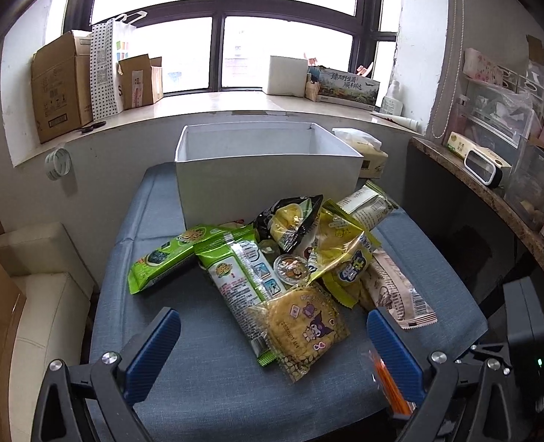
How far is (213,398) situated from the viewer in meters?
0.161

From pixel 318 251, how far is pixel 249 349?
0.134 m

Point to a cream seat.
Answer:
(40, 320)

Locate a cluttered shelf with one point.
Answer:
(502, 194)

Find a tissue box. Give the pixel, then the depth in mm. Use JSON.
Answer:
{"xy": [368, 153], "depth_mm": 511}

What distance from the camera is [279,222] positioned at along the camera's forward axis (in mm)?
293

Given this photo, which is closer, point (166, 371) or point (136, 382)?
point (136, 382)

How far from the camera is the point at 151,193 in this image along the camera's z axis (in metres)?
0.429

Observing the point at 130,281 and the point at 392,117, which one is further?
the point at 392,117

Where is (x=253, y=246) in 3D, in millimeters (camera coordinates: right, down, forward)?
(-22, 30, 267)

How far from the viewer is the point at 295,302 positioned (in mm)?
218

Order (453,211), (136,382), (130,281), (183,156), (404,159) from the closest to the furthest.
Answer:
(136,382), (130,281), (183,156), (404,159), (453,211)

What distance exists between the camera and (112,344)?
0.601 feet

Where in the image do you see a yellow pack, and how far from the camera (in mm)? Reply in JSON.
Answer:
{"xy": [346, 260], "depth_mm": 225}

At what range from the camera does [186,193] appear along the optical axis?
30.0 centimetres

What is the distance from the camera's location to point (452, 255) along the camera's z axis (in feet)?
3.428

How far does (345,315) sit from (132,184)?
61.8 cm

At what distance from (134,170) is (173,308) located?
0.467 metres

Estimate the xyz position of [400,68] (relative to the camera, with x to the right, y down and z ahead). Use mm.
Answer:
(539, -675, 694)

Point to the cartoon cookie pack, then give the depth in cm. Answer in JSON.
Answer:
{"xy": [302, 327], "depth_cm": 20.5}

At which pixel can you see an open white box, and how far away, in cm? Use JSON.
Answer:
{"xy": [268, 172], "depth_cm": 31.6}

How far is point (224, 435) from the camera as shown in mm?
133

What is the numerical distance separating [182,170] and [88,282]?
2.599ft
